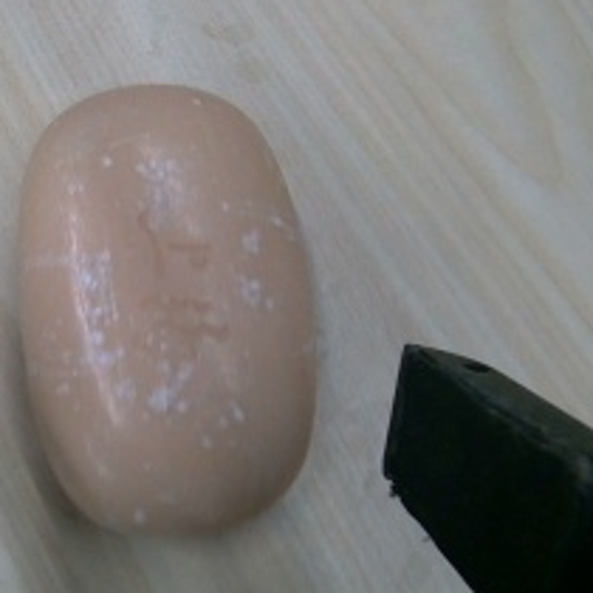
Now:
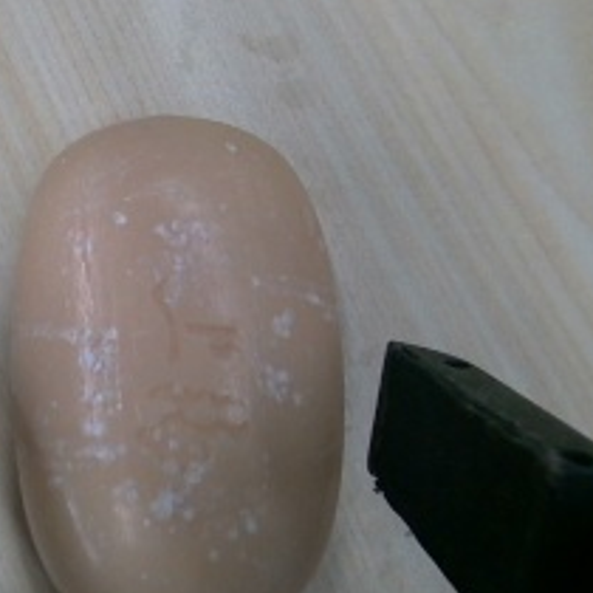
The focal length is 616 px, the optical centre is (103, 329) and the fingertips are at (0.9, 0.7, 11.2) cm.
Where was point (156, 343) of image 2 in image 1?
[143, 261]
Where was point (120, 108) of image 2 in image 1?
[100, 88]
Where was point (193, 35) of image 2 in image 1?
[160, 27]
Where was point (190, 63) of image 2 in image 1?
[159, 50]
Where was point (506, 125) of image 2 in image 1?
[437, 86]
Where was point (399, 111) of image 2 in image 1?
[343, 79]
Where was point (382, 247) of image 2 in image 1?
[339, 193]
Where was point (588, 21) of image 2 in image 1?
out of view
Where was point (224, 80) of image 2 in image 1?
[189, 62]
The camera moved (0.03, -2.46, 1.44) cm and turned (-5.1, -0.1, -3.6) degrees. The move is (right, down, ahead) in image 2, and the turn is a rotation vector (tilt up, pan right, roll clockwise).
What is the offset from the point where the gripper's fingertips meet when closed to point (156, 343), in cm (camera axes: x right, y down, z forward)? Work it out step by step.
Same point in image 1: (143, 261)
Lens distortion: small
Without the rotation = (143, 261) rotated by (5.1, 0.1, 3.6) degrees = (151, 208)
Shift in y = 208 − 343 = -135 px
Pixels from centre = 208 − 329 = -121 px
Depth = (focal length × move down − pixels from centre × move ahead) ÷ shift = (616 × (-2.46) − (-121) × 1.44) ÷ (-135) = (-1515.36 − (-174.24)) ÷ (-135) = -1341.12 ÷ (-135) = 9.9 cm
Right of the camera = (x − centre x) × depth ÷ focal length = (156 − 103) × 9.9 ÷ 616 = 0.9 cm
Down from the camera = (y − centre y) × depth ÷ focal length = (343 − 329) × 9.9 ÷ 616 = 0.2 cm
From the fingertips = (right, down, depth) − fingertips = (0.9, 0.2, 9.9) − (0.9, 0.7, 11.2) = (0.0, -0.5, -1.3) cm
Would the fingertips close on that exact spot? yes
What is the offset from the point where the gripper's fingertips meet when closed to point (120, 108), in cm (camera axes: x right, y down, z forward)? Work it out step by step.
Same point in image 1: (100, 88)
Lens distortion: small
Without the rotation = (100, 88) rotated by (5.1, 0.1, 3.6) degrees = (118, 23)
Shift in y = 23 − 108 = -85 px
Pixels from centre = 23 − 329 = -306 px
Depth = (focal length × move down − pixels from centre × move ahead) ÷ shift = (616 × (-2.46) − (-306) × 1.44) ÷ (-85) = (-1515.36 − (-440.64)) ÷ (-85) = -1074.72 ÷ (-85) = 12.6 cm
Right of the camera = (x − centre x) × depth ÷ focal length = (120 − 103) × 12.6 ÷ 616 = 0.3 cm
Down from the camera = (y − centre y) × depth ÷ focal length = (108 − 329) × 12.6 ÷ 616 = -4.5 cm
From the fingertips = (right, down, depth) − fingertips = (0.3, -4.5, 12.6) − (0.9, 0.7, 11.2) = (-0.6, -5.2, 1.4) cm
Would the fingertips close on that exact spot? no
